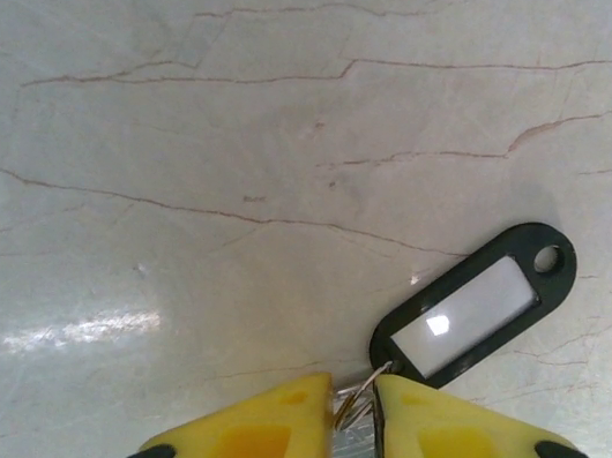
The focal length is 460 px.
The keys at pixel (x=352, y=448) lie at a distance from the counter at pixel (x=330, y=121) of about 7.4 centimeters.
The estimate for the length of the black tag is 4.4 centimeters.
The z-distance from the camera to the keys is 10.5 centimeters.
